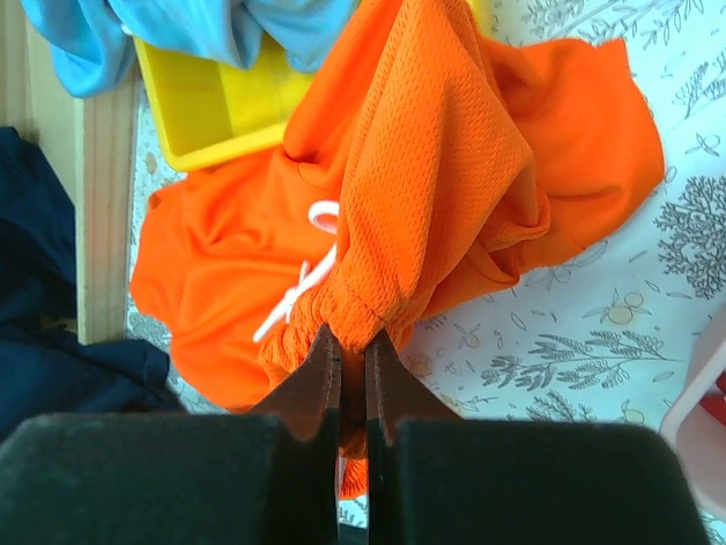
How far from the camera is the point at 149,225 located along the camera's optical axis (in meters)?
0.446

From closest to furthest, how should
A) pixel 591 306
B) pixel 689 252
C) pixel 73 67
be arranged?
pixel 689 252 < pixel 591 306 < pixel 73 67

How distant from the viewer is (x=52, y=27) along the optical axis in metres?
0.340

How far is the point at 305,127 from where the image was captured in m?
0.234

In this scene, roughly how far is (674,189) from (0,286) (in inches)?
26.96

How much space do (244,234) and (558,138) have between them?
232mm

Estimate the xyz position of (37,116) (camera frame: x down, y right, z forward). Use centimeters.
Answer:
(-19.5, -40.6, 56.1)

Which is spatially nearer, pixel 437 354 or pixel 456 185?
pixel 456 185

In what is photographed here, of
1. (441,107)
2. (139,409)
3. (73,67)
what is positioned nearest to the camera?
(441,107)

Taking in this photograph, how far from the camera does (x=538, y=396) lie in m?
0.281

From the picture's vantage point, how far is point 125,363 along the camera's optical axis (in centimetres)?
54.4

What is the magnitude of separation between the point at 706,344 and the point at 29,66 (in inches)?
27.73

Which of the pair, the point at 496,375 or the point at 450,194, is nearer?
the point at 450,194

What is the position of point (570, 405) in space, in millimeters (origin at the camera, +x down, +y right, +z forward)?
(80, 125, 271)

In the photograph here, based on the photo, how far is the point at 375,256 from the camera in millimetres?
120

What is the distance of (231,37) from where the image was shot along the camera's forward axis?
10.46 inches

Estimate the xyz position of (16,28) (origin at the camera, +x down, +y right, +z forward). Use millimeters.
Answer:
(-280, -398, 519)

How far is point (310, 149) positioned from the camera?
0.824 ft

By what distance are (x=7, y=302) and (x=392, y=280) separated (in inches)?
24.10

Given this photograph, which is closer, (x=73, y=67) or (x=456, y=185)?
(x=456, y=185)

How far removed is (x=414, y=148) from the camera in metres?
0.116

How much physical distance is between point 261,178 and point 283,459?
0.308m

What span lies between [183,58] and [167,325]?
0.881 feet
